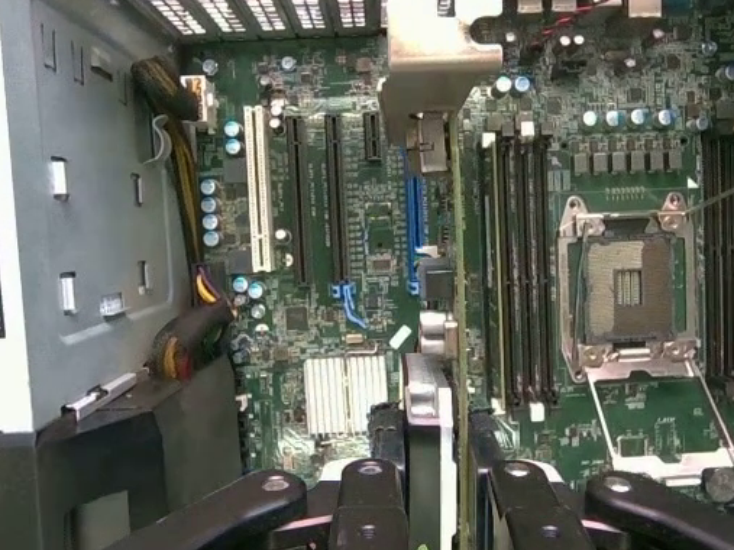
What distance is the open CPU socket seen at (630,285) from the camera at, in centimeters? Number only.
31
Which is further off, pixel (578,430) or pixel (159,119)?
pixel (578,430)
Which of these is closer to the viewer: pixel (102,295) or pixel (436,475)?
pixel (436,475)
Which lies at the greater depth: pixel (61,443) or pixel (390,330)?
pixel (390,330)
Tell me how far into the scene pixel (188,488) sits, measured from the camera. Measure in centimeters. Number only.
23
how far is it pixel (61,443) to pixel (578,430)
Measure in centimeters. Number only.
25
